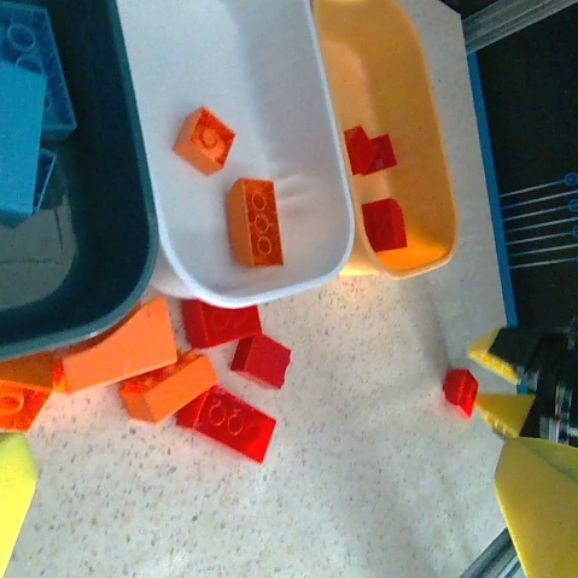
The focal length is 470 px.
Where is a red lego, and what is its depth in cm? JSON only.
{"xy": [217, 414], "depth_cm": 29.7}
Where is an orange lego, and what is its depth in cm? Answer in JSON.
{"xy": [252, 210], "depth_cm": 33.6}
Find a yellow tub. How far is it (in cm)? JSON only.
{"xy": [368, 38], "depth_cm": 44.2}
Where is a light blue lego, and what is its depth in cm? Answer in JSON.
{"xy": [13, 31], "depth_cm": 23.6}
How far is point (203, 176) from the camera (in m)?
0.333
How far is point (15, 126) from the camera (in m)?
0.198
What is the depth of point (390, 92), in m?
0.465
